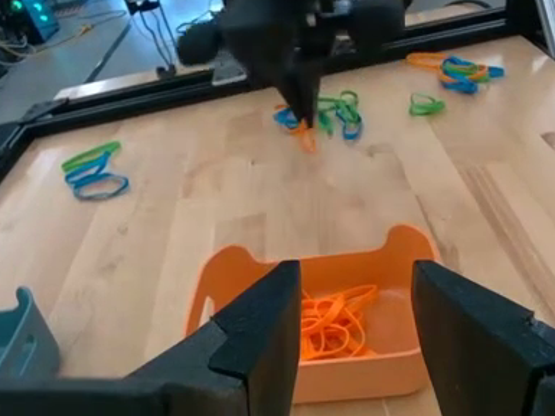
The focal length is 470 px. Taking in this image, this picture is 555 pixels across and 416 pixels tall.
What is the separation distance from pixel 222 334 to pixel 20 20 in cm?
491.3

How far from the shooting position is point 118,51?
3.752 metres

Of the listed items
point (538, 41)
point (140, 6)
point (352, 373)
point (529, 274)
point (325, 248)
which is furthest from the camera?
point (140, 6)

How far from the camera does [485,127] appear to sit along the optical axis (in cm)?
47.4

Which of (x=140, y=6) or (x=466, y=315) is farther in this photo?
(x=140, y=6)

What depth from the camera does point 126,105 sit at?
0.694m

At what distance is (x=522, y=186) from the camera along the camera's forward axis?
0.391m

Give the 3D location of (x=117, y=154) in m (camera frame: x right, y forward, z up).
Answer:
(-0.202, 0.612, 0.068)

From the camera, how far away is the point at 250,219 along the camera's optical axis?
446 mm

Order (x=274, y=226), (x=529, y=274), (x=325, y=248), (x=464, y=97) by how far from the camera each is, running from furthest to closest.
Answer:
(x=464, y=97)
(x=274, y=226)
(x=325, y=248)
(x=529, y=274)

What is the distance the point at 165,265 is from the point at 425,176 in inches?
9.98

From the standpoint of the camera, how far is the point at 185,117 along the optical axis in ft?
2.149

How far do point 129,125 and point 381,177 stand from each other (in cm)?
38.8

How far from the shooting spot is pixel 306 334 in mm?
309

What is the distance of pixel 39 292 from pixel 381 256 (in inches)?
12.20

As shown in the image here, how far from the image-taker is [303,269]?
33.7 cm

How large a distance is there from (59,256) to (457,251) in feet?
1.218

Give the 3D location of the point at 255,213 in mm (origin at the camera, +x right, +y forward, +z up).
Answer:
(-20, 452, -6)

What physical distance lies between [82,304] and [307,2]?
1.006ft

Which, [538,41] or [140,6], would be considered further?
[140,6]

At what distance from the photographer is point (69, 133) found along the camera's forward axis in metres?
0.697

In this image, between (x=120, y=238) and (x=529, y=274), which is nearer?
(x=529, y=274)

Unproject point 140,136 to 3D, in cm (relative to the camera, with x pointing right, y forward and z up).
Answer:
(-18.0, 63.8, 9.6)
